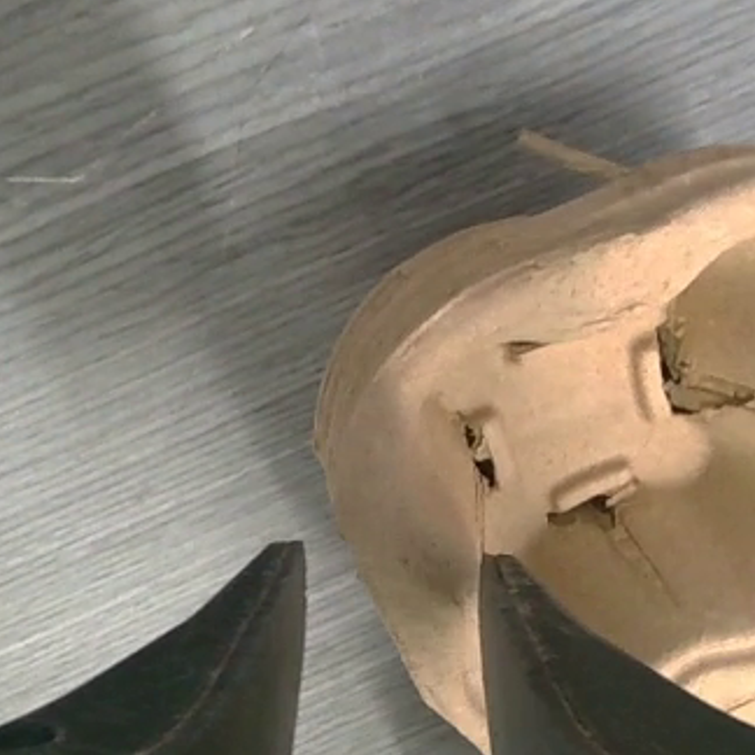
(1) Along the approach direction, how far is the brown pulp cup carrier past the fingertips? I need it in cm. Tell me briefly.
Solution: About 3.8 centimeters along the axis.
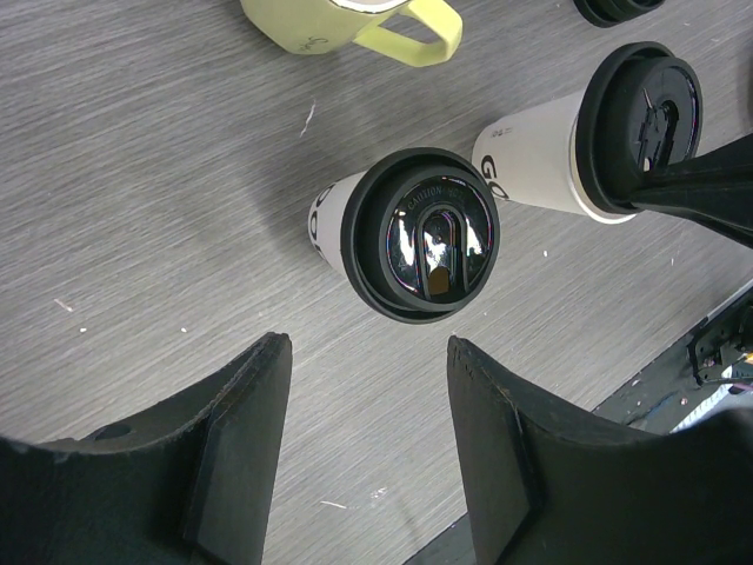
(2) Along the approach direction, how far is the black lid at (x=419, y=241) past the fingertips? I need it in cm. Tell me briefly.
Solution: About 7.3 centimeters along the axis.
